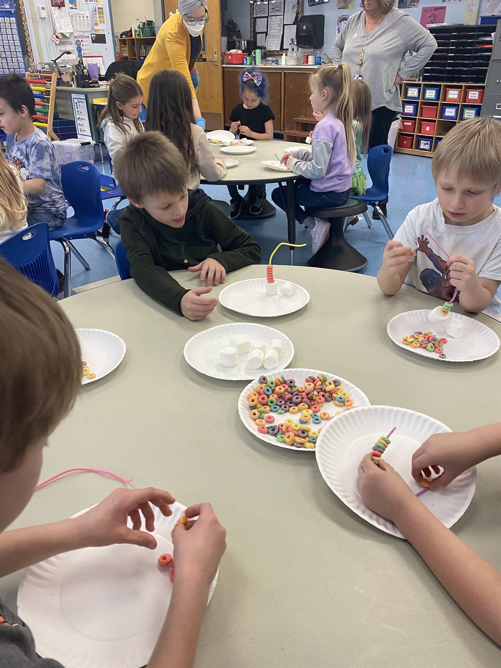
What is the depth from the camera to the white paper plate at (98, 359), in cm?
97.8
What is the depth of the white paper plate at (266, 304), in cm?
118.0
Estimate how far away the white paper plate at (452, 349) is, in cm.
100.9
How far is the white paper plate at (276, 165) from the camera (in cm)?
261.3
